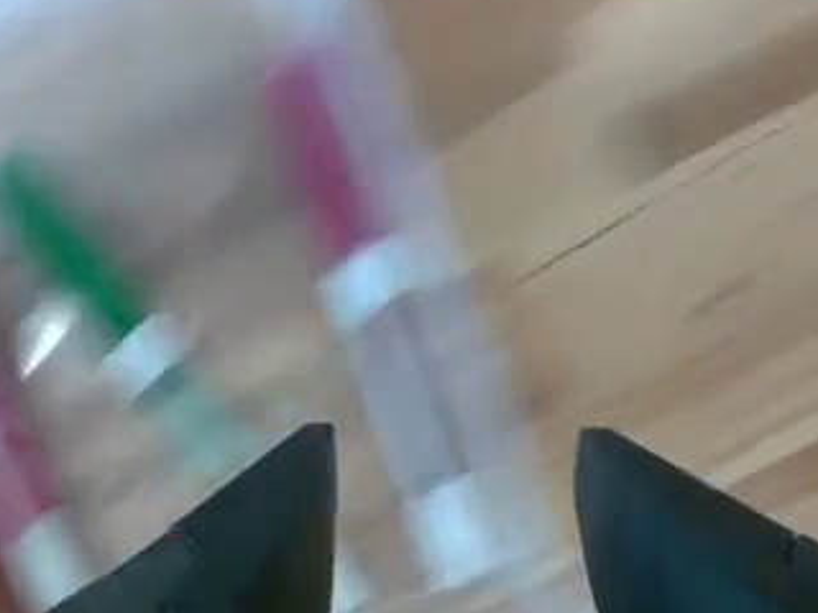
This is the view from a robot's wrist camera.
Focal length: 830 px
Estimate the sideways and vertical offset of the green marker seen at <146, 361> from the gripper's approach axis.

Left by 7.1cm, then down by 2.1cm.

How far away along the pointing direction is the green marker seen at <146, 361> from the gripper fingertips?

Approx. 8.9cm.

